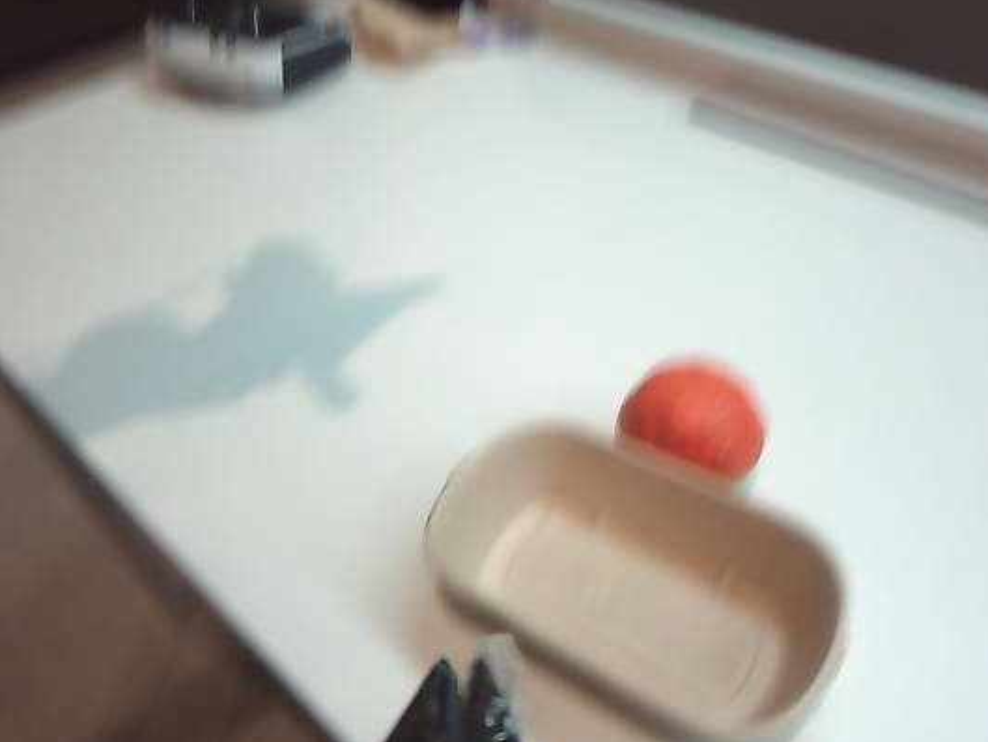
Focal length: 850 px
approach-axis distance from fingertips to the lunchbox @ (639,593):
0.231m
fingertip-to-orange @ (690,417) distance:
0.334m
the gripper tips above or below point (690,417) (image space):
Below
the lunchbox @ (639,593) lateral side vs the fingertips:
Right
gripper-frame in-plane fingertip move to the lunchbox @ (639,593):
Right 0.050m; down 0.241m
